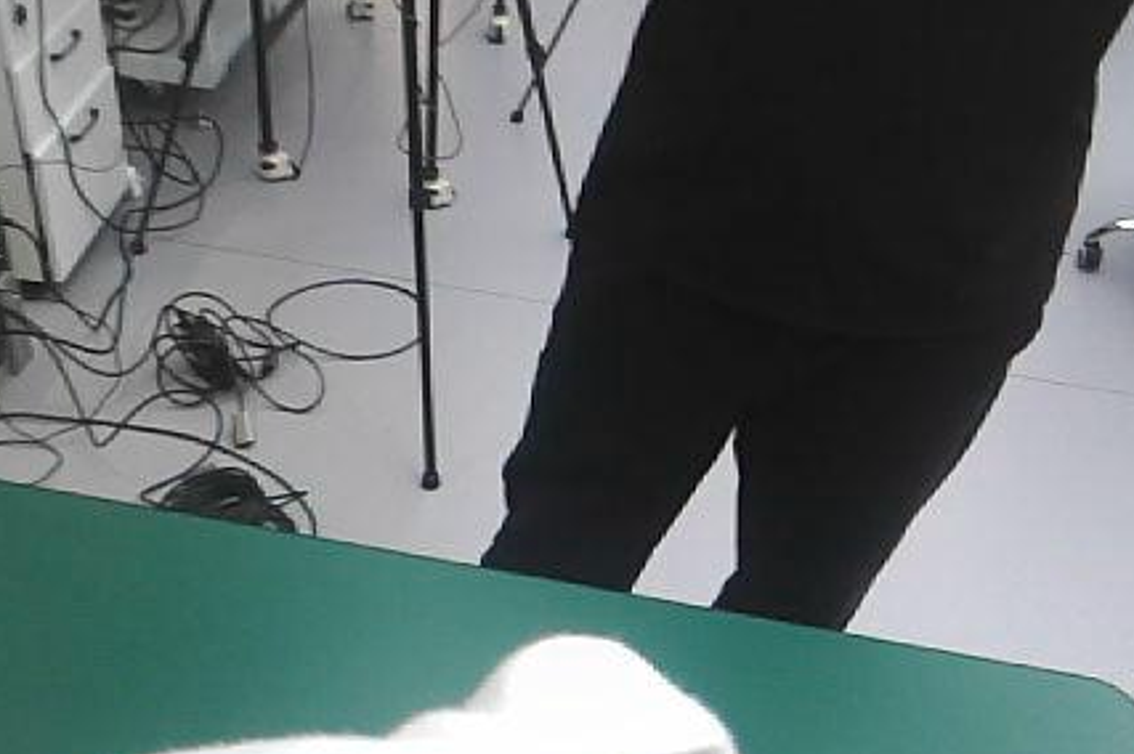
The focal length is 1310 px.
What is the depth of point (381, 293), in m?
2.573
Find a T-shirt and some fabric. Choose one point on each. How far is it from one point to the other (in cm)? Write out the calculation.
T-shirt: pixel (843, 144), depth ≈ 85.4 cm
Fabric: pixel (848, 428), depth ≈ 106.3 cm
Difference in the image plane ≈ 17.8 cm
Depth difference = 106.3 - 85.4 = 20.9 cm
Distance = √(difference in the image plane² + depth difference²) = √(17.8² + 20.9²) = 27.5 cm
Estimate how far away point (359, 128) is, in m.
3.086
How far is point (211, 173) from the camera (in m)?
2.858
